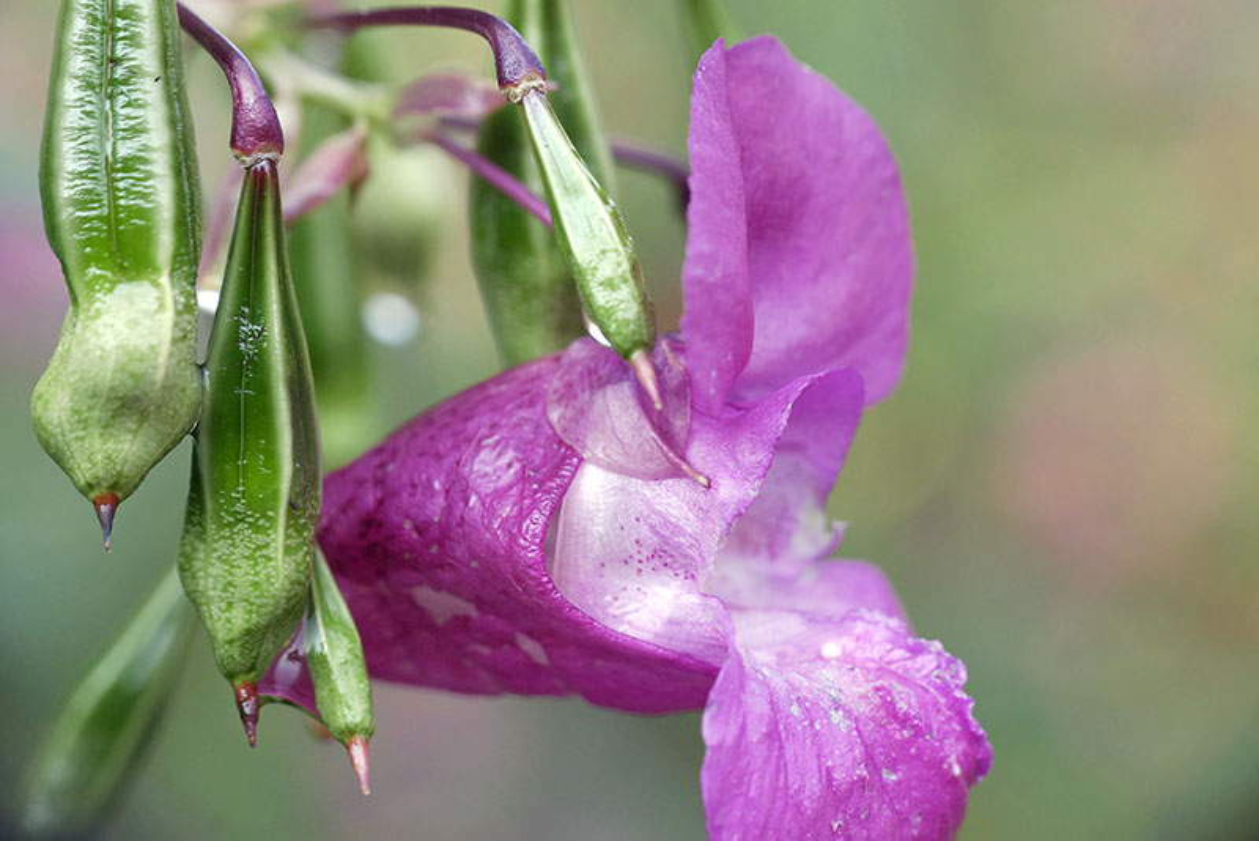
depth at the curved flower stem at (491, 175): 4 in
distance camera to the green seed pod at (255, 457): 4 in
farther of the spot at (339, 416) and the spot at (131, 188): the spot at (339, 416)
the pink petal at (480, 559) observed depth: 4 in
